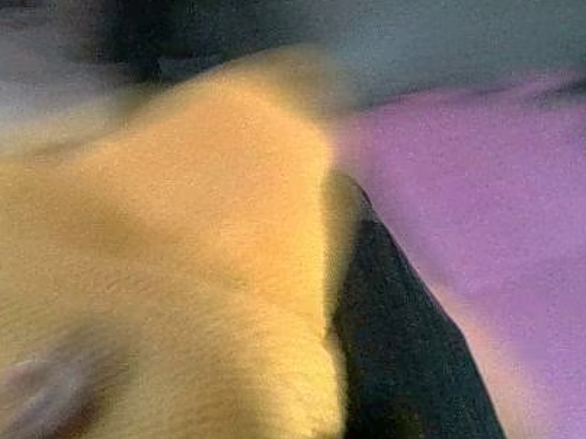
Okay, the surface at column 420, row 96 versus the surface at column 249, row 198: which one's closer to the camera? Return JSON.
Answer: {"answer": "surface at column 249, row 198"}
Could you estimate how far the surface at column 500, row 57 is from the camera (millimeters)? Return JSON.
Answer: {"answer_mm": 845}
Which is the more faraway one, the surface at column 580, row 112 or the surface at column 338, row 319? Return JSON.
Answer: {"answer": "surface at column 580, row 112"}
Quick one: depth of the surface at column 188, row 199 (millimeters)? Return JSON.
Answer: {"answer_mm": 68}
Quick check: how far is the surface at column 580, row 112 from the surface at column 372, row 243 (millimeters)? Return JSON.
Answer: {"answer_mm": 862}
